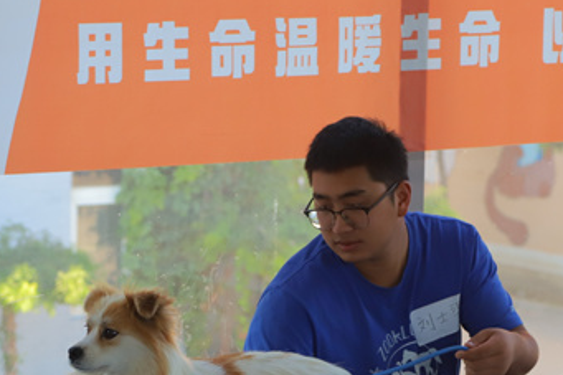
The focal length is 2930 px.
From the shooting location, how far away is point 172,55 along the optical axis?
693cm

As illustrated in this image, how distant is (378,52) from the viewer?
7.44 meters

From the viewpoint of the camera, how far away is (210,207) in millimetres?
7354

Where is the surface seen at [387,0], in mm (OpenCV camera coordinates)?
(268, -473, 7439)

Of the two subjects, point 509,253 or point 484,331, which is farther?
point 509,253

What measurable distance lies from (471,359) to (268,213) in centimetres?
185

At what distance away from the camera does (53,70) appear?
6700mm

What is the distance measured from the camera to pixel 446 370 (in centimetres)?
620

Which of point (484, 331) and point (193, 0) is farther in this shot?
point (193, 0)

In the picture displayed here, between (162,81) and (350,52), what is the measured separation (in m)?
0.64

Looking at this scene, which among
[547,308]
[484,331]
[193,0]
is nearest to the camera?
[484,331]

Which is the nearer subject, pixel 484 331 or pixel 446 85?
pixel 484 331

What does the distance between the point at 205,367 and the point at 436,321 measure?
2.90ft

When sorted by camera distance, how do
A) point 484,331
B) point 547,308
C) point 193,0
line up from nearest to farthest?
point 484,331 < point 193,0 < point 547,308

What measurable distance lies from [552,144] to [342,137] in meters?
2.50

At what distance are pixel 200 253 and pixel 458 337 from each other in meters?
1.35

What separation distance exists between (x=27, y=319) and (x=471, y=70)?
1406mm

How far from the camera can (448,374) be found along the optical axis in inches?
244

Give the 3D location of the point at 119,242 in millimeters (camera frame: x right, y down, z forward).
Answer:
(-398, 134, 7195)

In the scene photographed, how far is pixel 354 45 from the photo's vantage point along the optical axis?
24.2 ft

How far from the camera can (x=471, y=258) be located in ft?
20.3

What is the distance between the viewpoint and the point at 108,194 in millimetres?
7098

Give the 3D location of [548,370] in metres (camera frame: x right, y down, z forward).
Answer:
(0.75, 0.51, 8.20)
